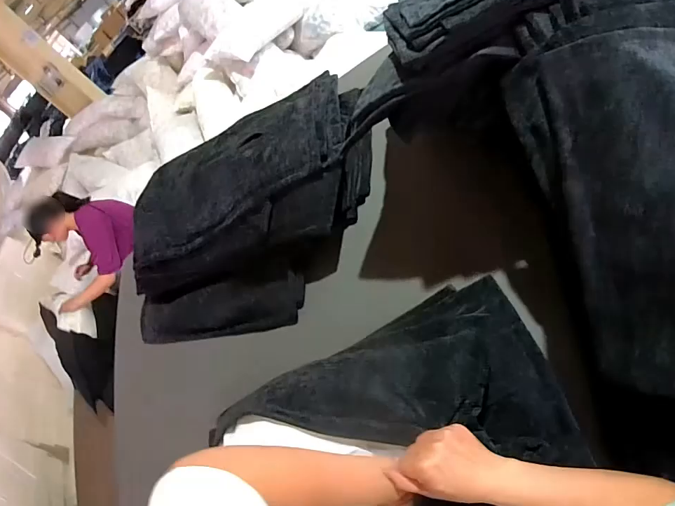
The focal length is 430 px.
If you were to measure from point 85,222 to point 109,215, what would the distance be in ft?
0.460

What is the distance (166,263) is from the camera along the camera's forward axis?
3.330ft

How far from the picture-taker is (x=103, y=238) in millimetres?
1858

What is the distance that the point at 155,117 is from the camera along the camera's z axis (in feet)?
10.543

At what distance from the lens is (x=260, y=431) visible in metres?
0.524

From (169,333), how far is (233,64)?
201.9cm

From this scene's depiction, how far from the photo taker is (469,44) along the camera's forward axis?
45.7 centimetres

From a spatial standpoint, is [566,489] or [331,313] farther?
[331,313]

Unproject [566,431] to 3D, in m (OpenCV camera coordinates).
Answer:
(0.272, 0.225, 0.441)

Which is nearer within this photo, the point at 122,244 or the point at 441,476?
the point at 441,476

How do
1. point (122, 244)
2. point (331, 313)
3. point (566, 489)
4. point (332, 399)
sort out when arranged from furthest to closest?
point (122, 244), point (331, 313), point (332, 399), point (566, 489)

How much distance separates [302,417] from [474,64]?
486 millimetres

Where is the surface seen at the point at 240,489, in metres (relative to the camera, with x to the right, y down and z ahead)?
(-0.077, 0.180, 0.288)

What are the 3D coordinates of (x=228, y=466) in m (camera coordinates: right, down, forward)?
(-0.097, 0.182, 0.329)

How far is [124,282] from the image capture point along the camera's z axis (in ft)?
4.440

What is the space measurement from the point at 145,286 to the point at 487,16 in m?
1.023

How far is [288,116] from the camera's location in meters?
0.936

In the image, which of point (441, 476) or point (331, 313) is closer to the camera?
point (441, 476)

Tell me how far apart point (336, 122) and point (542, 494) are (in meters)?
0.777

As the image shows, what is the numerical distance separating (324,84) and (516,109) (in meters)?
0.614

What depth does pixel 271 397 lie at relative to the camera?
548mm

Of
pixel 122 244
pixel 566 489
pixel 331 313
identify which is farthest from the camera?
pixel 122 244

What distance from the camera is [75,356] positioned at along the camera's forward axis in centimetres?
179.9
